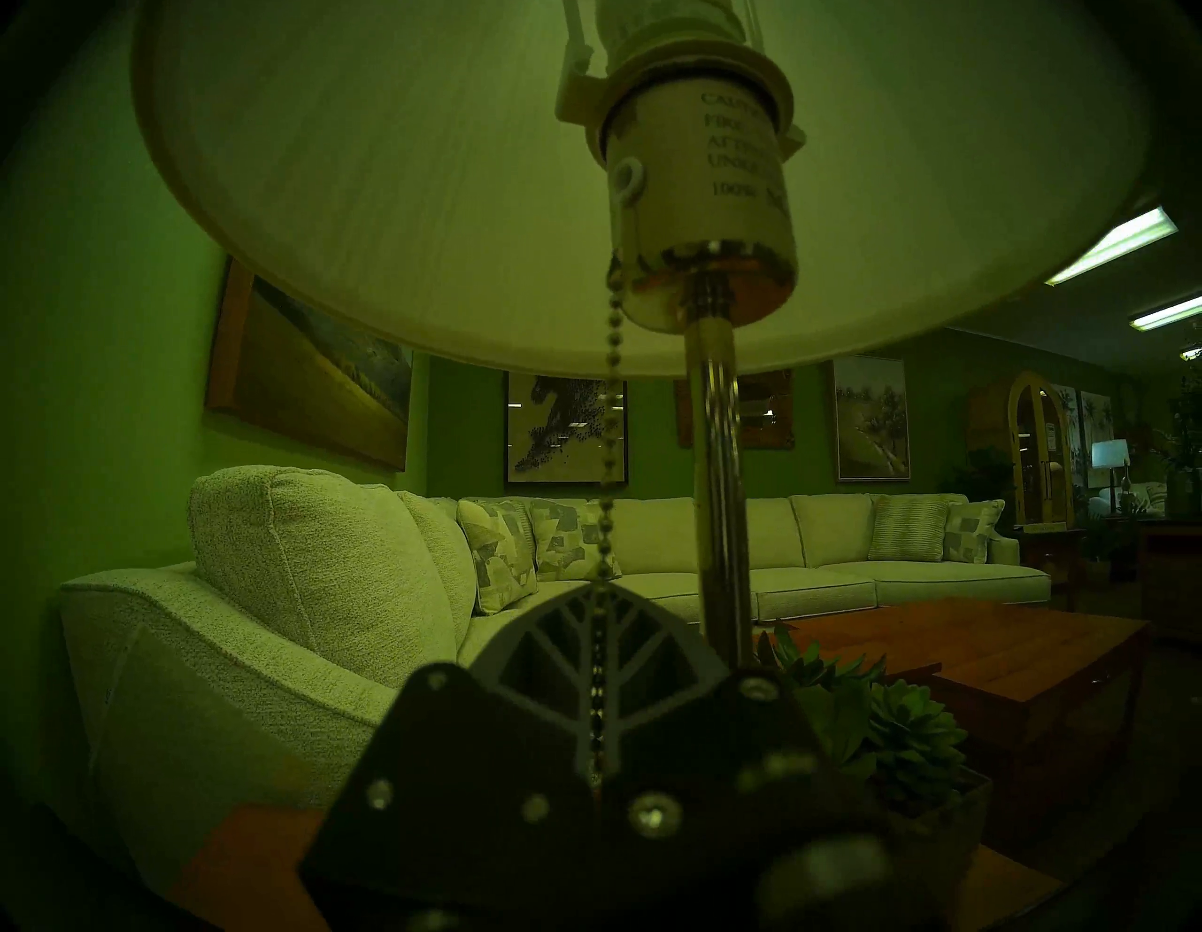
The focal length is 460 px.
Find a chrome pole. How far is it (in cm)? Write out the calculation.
Location: (720, 503)
Edge pixels: (694, 471), (740, 468)
Span in pixels = √((740 − 694)² + (471 − 468)²) = 46 px
Physical span ≈ 1.1 cm
Depth = focal length × physical span / span in pixels = 460 × 1.1 / 46 = 11.0 cm
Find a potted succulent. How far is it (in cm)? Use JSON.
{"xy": [886, 736], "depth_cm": 25.0}
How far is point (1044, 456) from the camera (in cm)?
303.6
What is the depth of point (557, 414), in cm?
275.9
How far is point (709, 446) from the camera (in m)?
0.107
